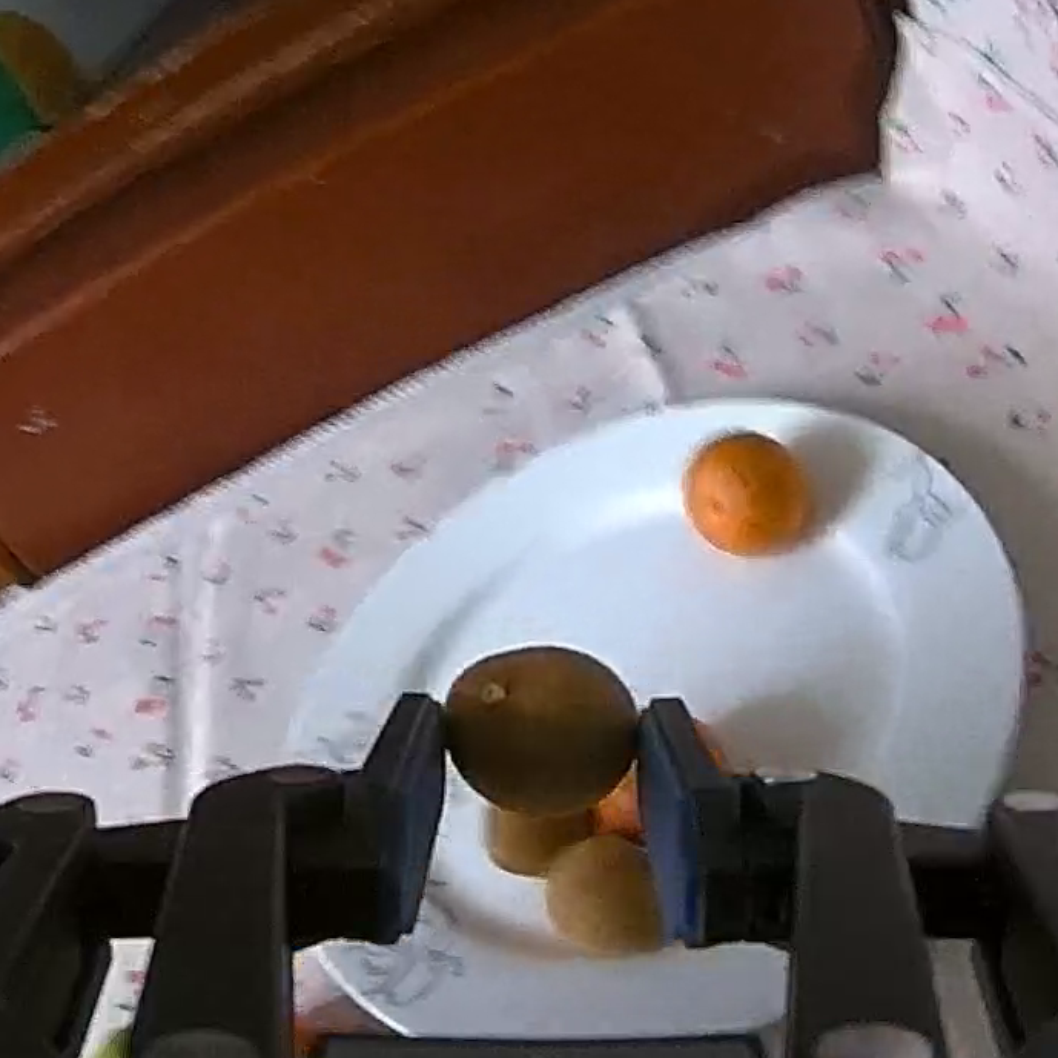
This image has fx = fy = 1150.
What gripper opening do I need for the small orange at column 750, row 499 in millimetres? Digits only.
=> 34
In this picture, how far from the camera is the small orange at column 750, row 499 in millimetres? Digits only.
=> 298
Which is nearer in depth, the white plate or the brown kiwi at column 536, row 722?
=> brown kiwi
